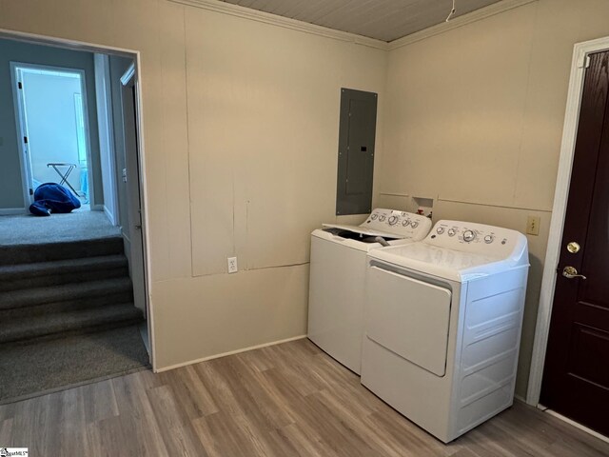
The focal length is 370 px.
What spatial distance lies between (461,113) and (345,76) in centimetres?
95

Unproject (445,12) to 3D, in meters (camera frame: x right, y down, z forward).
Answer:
(0.93, -1.42, 2.41)

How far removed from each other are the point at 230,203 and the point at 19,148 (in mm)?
4546

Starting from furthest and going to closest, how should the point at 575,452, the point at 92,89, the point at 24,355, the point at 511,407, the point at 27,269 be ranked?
1. the point at 92,89
2. the point at 27,269
3. the point at 24,355
4. the point at 511,407
5. the point at 575,452

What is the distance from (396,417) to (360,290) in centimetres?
78

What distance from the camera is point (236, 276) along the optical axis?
2723mm

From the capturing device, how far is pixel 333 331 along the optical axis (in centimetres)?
276

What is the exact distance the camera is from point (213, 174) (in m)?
2.52

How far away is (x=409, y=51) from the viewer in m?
2.90

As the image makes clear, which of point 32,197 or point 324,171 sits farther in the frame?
point 32,197

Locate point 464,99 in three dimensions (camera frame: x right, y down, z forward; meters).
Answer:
(1.10, -0.88, 2.50)

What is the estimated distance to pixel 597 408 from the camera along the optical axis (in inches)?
78.2

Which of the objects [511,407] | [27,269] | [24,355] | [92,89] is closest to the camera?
[511,407]

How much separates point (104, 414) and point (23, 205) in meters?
4.64

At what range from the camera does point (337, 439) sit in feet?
6.40

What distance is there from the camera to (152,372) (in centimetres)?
251

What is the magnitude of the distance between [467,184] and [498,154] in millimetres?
275

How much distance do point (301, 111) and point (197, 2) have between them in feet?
3.18

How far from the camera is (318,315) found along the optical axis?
9.55 feet

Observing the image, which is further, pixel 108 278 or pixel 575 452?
pixel 108 278

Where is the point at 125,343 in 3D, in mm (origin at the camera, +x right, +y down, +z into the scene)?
(-1428, 913, 2916)

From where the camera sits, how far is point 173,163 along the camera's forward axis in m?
2.37

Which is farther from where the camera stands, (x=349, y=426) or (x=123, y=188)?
(x=123, y=188)
